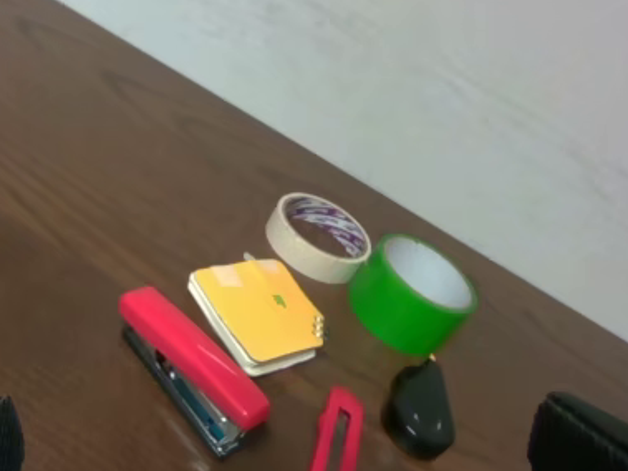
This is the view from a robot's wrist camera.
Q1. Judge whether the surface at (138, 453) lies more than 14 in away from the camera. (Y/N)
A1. N

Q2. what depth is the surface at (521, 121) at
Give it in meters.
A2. 0.56 m

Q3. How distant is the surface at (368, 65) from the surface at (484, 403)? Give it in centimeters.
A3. 35 cm

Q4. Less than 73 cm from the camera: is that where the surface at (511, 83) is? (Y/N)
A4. Y

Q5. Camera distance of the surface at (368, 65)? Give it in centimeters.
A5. 58 cm

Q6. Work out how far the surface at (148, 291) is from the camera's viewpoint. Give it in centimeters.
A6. 30 cm

